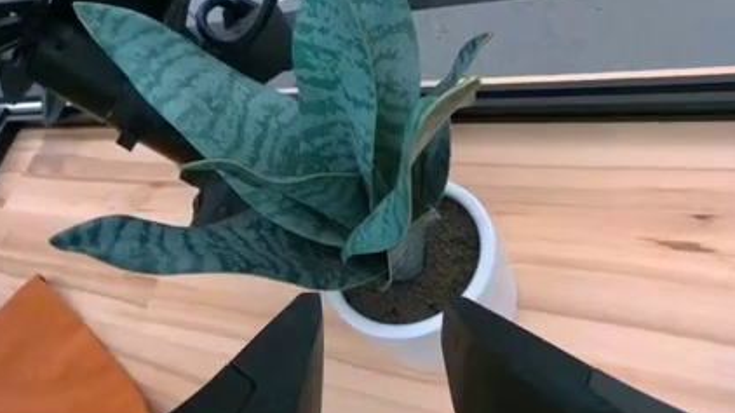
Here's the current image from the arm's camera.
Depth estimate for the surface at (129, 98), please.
~11.9in
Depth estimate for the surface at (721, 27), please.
~53.3in
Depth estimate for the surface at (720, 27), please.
~53.4in
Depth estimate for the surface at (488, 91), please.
~16.4in
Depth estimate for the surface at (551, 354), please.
~3.3in
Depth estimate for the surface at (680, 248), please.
~12.9in
